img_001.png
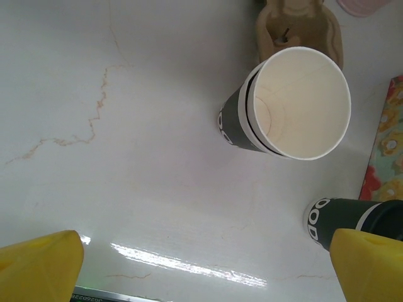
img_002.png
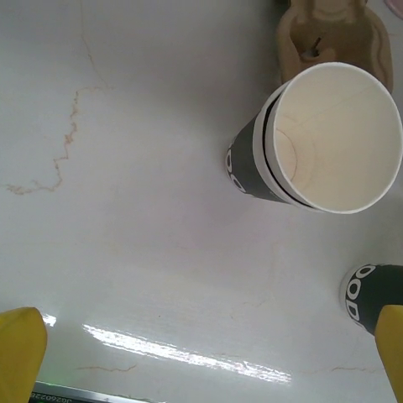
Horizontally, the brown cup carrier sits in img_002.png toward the right.
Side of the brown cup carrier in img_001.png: right.
